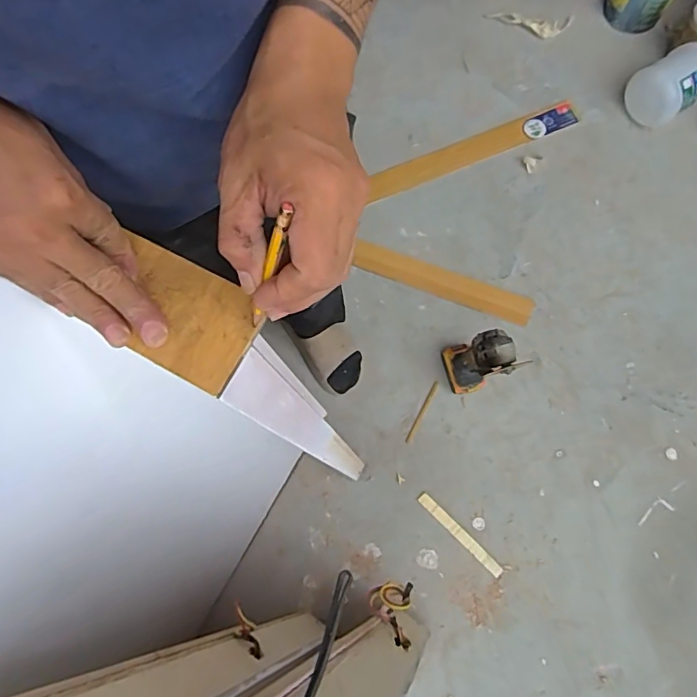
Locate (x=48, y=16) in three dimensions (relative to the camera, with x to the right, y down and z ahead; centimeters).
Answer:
(-12.7, -14.1, 21.5)

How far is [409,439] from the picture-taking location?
1210mm

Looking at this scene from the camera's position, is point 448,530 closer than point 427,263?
Yes

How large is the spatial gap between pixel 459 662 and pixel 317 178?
3.736 feet

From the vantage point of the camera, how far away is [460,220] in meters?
1.348

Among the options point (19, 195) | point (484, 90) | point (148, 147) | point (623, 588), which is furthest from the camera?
point (484, 90)

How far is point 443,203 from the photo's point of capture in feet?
4.439

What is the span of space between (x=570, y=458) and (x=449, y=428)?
29.1 cm

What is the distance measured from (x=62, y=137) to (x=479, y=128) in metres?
1.381

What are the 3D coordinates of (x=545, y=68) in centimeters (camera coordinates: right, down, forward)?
(57.3, -81.3, 147.6)

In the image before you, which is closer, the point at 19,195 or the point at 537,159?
the point at 19,195

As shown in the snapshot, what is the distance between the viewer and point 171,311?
341mm

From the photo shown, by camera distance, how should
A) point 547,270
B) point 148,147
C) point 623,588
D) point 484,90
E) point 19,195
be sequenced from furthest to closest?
point 484,90
point 547,270
point 623,588
point 148,147
point 19,195

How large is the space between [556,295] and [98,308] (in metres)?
1.193

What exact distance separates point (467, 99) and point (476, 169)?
0.268m

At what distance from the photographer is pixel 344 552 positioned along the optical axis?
1138 millimetres

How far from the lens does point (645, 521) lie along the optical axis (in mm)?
1153

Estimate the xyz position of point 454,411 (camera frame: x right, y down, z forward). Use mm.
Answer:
(257, 153, 1232)

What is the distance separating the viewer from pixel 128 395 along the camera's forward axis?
50.0 centimetres

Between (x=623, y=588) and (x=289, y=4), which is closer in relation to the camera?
(x=289, y=4)

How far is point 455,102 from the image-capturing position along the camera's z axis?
1.477 m

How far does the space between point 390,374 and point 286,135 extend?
3.325 feet

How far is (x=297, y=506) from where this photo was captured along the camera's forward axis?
3.897 feet
